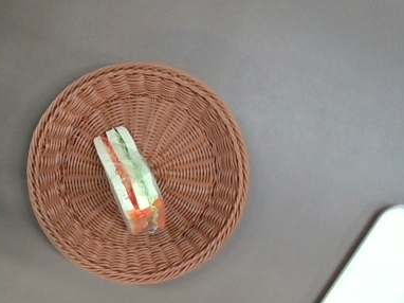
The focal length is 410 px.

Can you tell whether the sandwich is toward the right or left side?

left

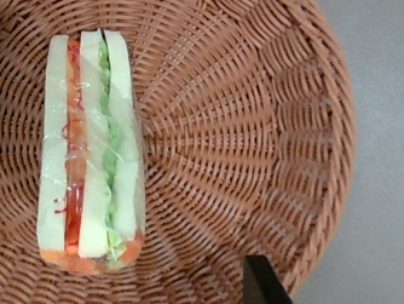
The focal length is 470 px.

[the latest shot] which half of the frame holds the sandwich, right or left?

left

